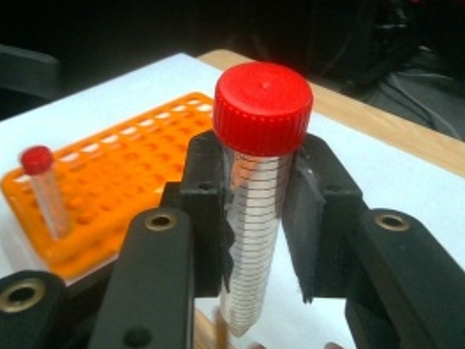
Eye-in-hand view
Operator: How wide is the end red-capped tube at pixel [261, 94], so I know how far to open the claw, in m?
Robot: 0.017
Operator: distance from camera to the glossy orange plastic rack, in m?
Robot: 0.369
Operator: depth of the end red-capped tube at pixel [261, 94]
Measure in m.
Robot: 0.067
